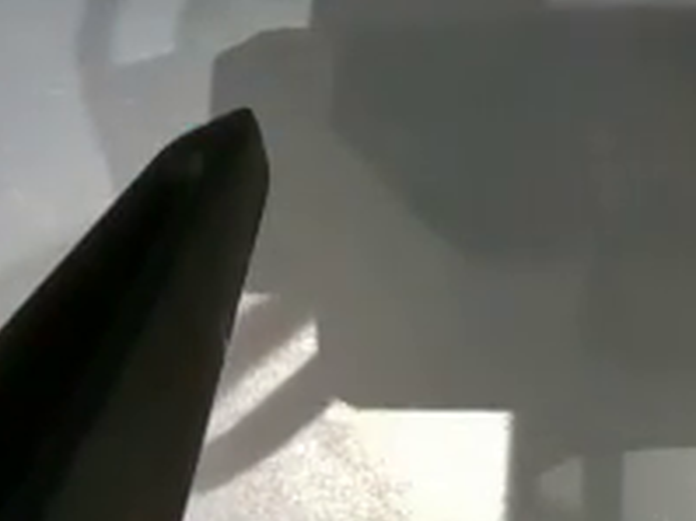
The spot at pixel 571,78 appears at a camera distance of 5 inches.
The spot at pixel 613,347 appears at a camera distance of 6 inches.
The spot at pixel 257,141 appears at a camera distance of 5 inches.
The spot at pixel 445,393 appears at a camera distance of 6 inches.
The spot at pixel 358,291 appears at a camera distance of 6 inches.
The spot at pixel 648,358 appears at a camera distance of 6 inches.
